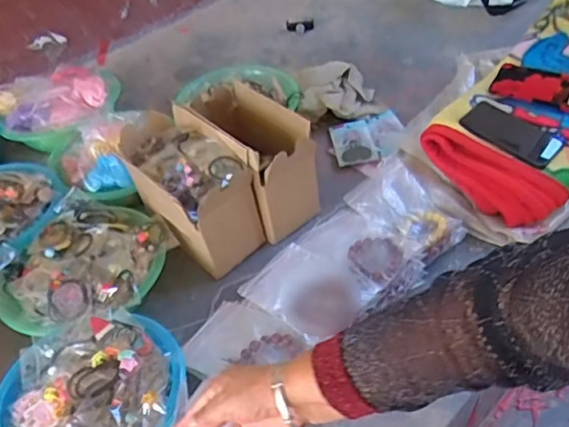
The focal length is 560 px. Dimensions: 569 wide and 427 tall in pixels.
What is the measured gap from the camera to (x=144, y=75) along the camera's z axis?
1.450m

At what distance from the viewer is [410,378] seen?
433 millimetres

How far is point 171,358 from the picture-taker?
0.731m

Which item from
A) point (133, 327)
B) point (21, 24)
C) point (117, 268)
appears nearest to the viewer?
point (133, 327)

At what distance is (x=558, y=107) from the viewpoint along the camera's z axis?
36.73 inches

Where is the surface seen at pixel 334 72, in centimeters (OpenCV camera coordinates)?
(11.1, -29.6, 119.0)

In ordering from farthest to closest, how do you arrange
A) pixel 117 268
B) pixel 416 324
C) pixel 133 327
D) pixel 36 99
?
pixel 36 99, pixel 117 268, pixel 133 327, pixel 416 324

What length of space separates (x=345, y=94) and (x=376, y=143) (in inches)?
6.13

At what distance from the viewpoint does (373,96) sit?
3.835 feet

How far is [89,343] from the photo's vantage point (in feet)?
2.399

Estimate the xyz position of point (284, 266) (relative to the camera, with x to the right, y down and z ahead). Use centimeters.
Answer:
(0.3, 7.8, 81.9)

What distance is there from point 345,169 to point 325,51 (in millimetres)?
481

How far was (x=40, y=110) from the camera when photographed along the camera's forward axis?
1.132 meters

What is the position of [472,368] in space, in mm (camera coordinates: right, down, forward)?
(147, 121, 415)

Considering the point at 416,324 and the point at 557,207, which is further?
the point at 557,207

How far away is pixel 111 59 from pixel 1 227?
0.640 meters

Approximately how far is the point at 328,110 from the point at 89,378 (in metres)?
0.678

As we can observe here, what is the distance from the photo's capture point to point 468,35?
1.370 m

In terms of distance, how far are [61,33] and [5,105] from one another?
1.008 ft

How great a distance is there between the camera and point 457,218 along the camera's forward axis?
0.860 metres

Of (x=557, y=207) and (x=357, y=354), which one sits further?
(x=557, y=207)

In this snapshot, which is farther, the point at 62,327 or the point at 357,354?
the point at 62,327

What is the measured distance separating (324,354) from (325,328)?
28.6cm
